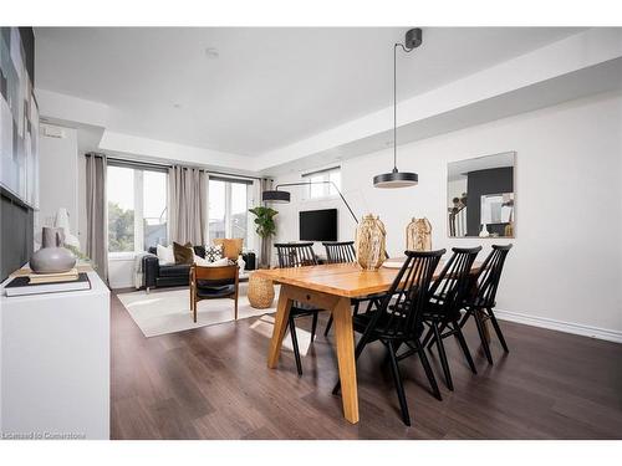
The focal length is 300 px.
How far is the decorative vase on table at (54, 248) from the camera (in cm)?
138.2
